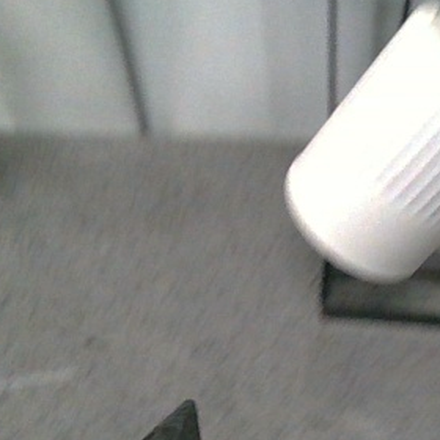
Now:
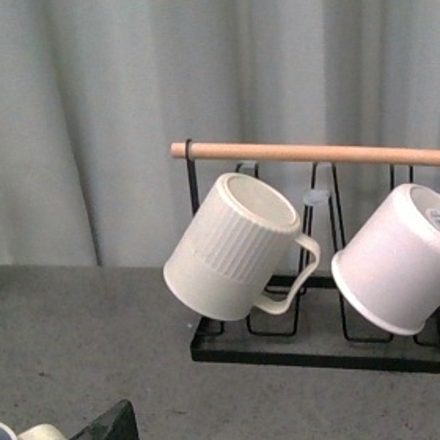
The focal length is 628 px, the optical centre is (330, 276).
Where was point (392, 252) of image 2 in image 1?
out of view
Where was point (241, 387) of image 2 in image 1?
[411, 373]
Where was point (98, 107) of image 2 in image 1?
out of view
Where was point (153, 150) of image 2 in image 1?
out of view
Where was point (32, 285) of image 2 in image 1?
[49, 168]
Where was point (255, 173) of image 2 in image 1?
out of view
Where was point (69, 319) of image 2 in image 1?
[116, 234]
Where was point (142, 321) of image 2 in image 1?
[228, 238]
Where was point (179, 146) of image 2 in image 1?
out of view
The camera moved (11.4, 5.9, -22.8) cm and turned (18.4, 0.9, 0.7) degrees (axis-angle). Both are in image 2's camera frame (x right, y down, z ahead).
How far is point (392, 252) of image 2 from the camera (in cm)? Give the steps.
In image 1: out of view, so can't triangulate
Depth by eye ≈ 46.0 cm
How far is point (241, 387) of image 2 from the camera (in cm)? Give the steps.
In image 1: (411, 373)
Lens distortion: small
With the camera's turn undone = (411, 373) rotated by (-18.4, -0.9, -0.7) degrees = (412, 597)
Shift in y = 597 − 387 = 210 px
Pixels from centre = 597 − 276 = 321 px
Depth = (focal length × move down − pixels from centre × move ahead) ÷ shift = (628 × 5.9 − 321 × (-22.8)) ÷ 210 = (3705.2 − (-7318.8)) ÷ 210 = 11024 ÷ 210 = 52.5 cm
